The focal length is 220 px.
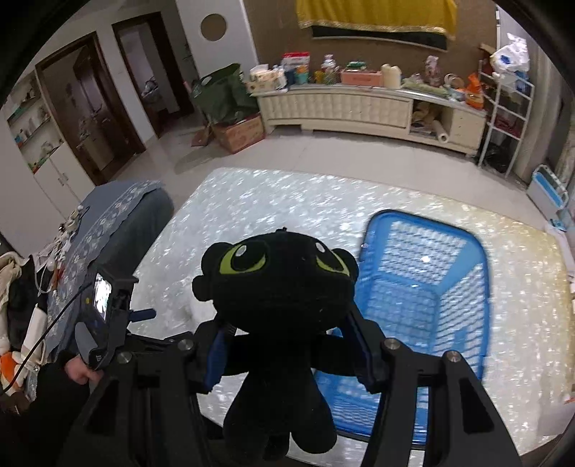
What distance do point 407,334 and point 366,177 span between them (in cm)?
104.9

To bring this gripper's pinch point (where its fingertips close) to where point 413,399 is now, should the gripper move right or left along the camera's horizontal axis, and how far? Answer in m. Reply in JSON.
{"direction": "right", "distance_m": 0.037}

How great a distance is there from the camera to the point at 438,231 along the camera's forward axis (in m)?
0.234

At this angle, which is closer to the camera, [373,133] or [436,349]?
[436,349]

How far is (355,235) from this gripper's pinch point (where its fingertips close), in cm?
29.8

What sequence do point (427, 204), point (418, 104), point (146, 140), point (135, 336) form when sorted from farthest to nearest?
point (146, 140) → point (418, 104) → point (427, 204) → point (135, 336)

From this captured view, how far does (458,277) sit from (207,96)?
1614mm

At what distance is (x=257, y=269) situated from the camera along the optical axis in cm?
9.0

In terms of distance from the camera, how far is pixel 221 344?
86mm

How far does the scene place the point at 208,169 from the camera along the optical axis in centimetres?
150.2

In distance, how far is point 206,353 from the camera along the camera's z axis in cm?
7.4

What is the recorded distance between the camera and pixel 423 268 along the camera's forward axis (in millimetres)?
292

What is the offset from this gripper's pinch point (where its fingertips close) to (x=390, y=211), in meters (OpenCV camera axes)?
(0.123, -0.077, 0.117)

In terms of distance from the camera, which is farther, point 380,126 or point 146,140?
point 146,140

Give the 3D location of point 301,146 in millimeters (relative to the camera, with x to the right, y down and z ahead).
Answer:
(92, -689, 1440)

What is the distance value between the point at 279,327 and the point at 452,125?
1.707 metres

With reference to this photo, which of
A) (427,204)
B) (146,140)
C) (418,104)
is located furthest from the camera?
(146,140)

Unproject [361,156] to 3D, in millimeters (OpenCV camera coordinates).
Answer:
(466, -569, 1277)

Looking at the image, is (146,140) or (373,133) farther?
(146,140)

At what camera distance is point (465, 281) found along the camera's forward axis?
233 mm

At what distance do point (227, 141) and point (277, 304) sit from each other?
1666 mm

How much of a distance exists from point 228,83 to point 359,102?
900 millimetres

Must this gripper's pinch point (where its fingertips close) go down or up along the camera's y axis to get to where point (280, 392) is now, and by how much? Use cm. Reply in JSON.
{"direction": "down", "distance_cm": 3.0}

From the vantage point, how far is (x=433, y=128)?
3.971 feet

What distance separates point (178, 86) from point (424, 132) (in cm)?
344.8

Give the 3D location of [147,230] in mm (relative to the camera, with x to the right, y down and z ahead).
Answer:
(-510, -51, 678)

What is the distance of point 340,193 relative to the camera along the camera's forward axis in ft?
1.541
